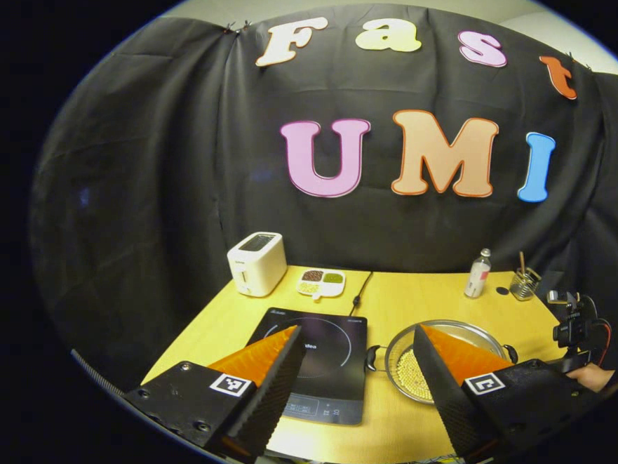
[request] From the camera, how far is the surface at (306,267)? Report lengths in cm. Digits only.
[reply] 83
[request] From the camera, how far is the pot located at (411,374)? Report lengths in cm. Digits only.
[reply] 31
[request] Which object lies further away from the lens, the surface at (436,147) or the cooktop located at (319,359)?
[reply] surface at (436,147)
[request] whether the surface at (200,214) is farther from the viewer than the white toaster located at (256,262)
Yes or no?
[reply] Yes
[request] Tell me the distance from the viewpoint to the surface at (489,89). Report lengths in cm. Digits only.
[reply] 37
[request] distance camera the surface at (225,261)
Report lengths in cm. Digits only.
[reply] 92
